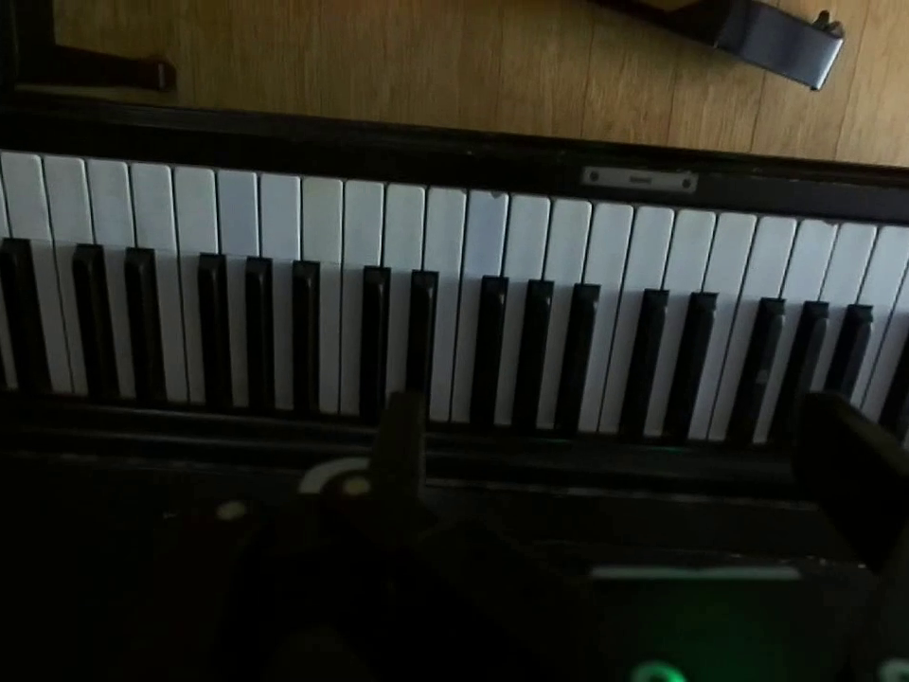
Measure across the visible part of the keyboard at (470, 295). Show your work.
Actual size ≈ 18.5 cm
Edge pixels: (459, 429), (484, 135)
Apparent size = √((484 - 459)² + (429 - 135)²) = 295 px
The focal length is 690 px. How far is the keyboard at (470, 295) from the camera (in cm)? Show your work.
Depth = focal length · actual size / apparent size = 690 · 18.5 / 295 = 43.3 cm
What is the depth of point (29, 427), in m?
0.42
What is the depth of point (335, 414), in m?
0.44
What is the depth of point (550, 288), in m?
0.41
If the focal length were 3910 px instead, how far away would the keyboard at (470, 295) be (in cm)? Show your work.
Depth = focal length · actual size / apparent size = 3910 · 18.5 / 295 = 245.2 cm
